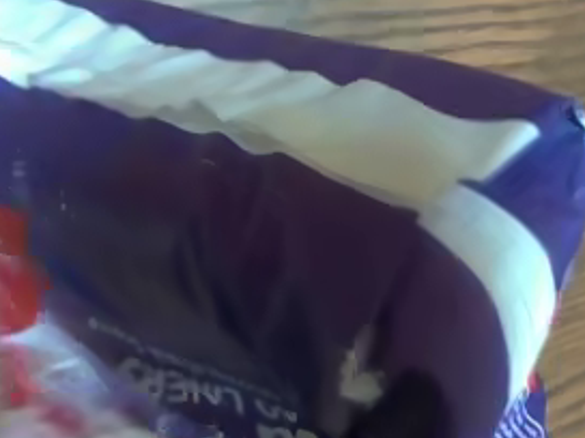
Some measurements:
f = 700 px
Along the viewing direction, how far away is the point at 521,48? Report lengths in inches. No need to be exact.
Maybe 8 inches.

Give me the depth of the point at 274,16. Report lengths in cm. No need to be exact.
The depth is 20 centimetres.

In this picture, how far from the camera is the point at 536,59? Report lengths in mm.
Somewhere near 209 millimetres.

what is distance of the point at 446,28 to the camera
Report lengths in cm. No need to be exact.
I'd estimate 20 centimetres.

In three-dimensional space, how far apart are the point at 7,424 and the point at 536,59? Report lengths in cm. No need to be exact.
Roughly 18 centimetres.

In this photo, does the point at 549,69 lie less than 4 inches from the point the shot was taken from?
no

